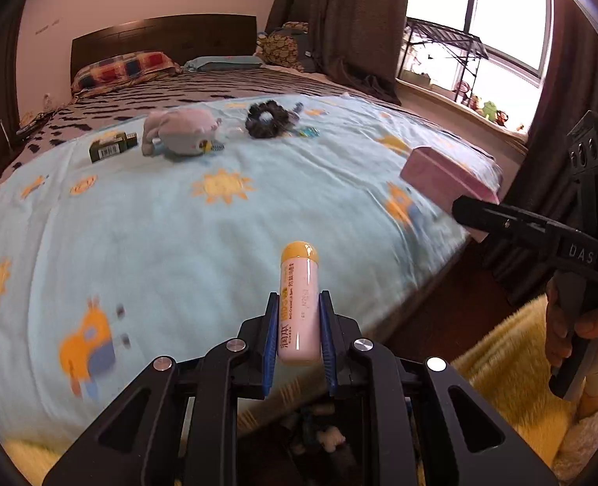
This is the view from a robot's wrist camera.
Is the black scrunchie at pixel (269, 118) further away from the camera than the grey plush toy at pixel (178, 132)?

Yes

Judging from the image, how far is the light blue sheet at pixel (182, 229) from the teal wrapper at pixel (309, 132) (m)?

0.269m

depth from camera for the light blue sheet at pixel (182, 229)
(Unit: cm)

17.3cm

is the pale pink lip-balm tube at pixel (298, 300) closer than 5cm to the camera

No

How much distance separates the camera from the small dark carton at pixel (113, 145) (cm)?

25.8cm

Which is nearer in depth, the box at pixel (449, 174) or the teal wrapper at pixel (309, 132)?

The box

